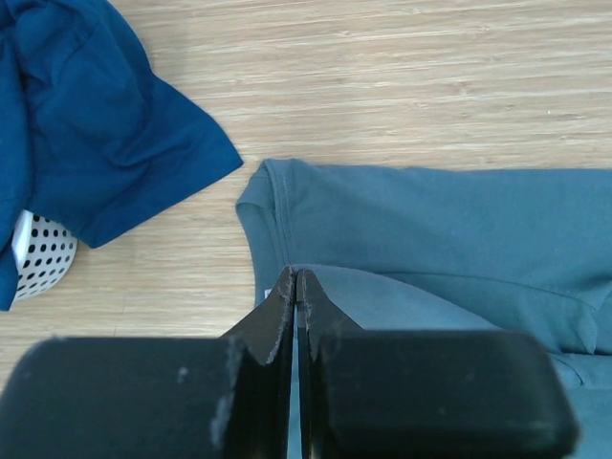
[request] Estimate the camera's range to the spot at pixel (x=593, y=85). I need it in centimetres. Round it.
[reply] Around 31 cm.
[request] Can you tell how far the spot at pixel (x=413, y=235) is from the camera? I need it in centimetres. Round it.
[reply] Around 31 cm.
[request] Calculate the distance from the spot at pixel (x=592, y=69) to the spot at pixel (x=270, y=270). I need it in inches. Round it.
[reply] Approximately 12 in.
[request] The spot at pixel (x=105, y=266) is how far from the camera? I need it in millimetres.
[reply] Depth: 336 mm.
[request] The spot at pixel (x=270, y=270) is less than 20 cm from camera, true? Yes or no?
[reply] no
